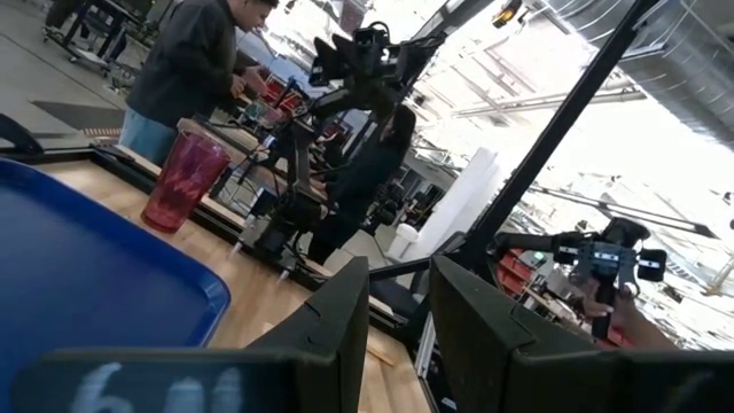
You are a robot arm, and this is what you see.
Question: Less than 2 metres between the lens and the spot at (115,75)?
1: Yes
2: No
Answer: 2

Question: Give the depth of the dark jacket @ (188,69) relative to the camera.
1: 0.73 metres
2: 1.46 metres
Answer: 2

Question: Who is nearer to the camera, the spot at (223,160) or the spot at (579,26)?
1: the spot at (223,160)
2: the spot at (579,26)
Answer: 1

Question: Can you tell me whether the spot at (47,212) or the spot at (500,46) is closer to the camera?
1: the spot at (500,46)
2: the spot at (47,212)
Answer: 2

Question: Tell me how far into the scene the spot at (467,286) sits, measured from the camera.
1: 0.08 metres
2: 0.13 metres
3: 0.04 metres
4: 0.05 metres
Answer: 1

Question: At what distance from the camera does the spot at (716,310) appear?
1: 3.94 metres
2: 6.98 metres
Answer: 1

